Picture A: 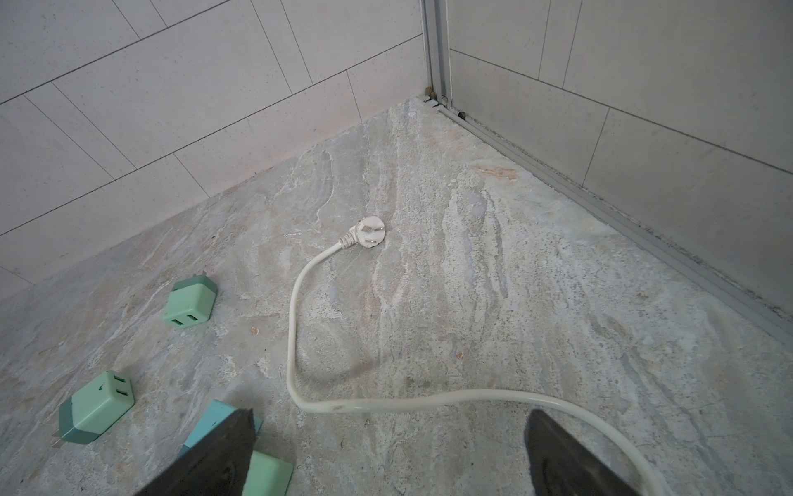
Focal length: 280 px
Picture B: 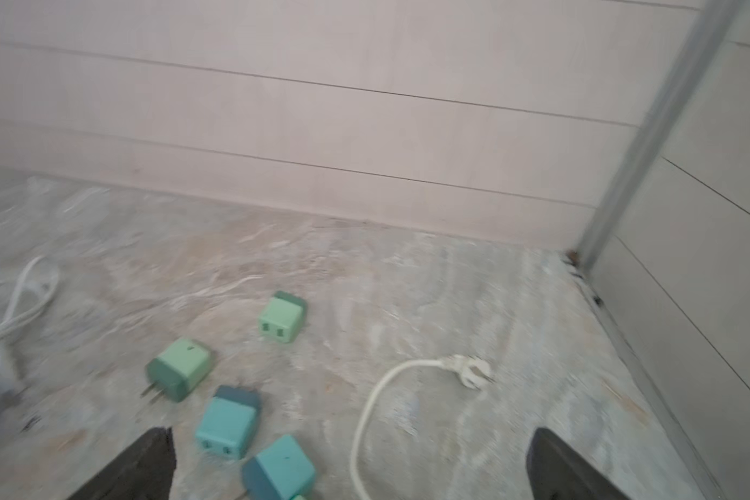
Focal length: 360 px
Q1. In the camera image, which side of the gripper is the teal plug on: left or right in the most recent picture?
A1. Left.

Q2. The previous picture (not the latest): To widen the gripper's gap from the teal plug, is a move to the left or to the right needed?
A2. Right.

